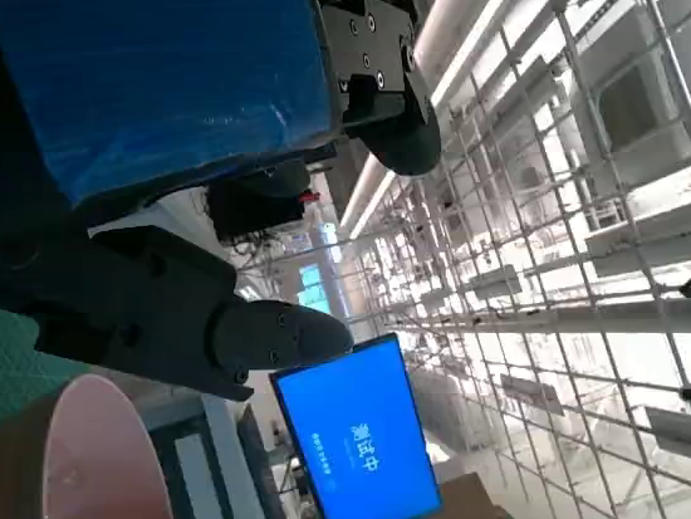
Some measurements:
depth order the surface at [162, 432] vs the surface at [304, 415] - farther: the surface at [304, 415]
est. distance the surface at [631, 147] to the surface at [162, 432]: 3.27 m
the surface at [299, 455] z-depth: 1.23 m
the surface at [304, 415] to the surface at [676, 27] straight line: 2.91 m
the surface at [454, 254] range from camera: 6.05 m
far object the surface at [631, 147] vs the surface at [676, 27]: the surface at [631, 147]
